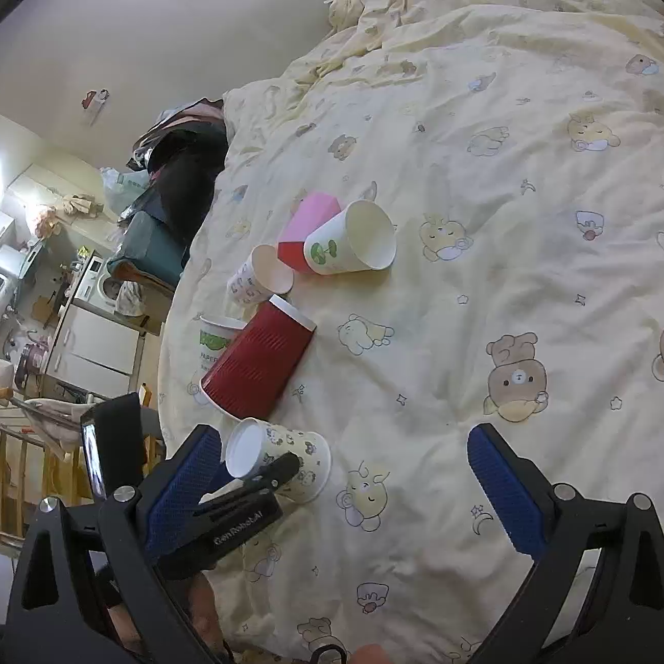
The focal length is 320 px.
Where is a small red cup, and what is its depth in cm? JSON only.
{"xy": [247, 381], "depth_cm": 30.8}
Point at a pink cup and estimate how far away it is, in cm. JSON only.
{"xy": [318, 206], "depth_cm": 37.1}
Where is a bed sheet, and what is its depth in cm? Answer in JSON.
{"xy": [565, 164], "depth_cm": 20.8}
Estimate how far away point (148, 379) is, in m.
2.059
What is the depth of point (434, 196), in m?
0.298
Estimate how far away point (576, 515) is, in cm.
5.4
